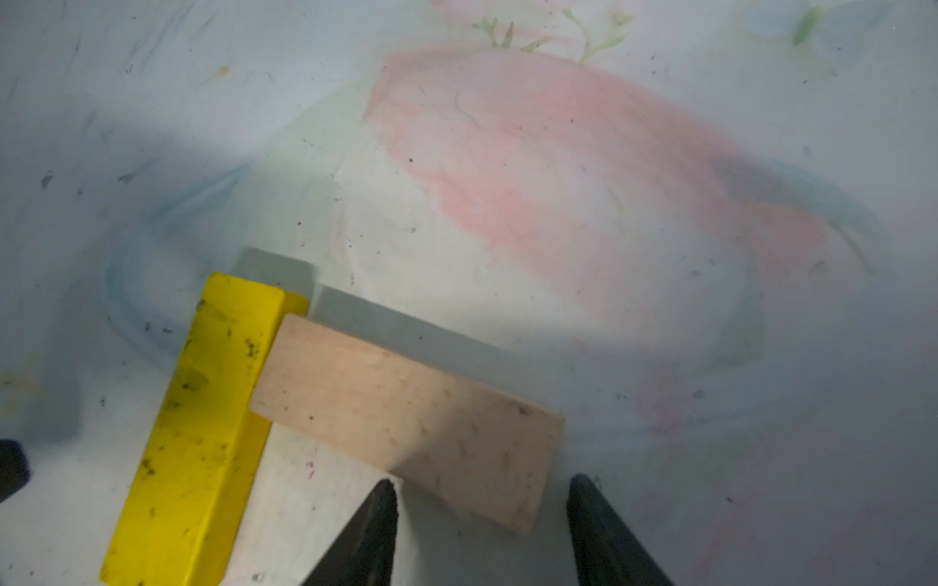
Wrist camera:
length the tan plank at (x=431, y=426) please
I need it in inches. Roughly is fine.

3in.

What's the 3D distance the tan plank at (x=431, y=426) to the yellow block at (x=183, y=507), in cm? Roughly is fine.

8cm.

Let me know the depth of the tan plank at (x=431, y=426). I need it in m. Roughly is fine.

0.09m.

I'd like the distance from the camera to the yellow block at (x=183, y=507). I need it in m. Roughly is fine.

0.10m.

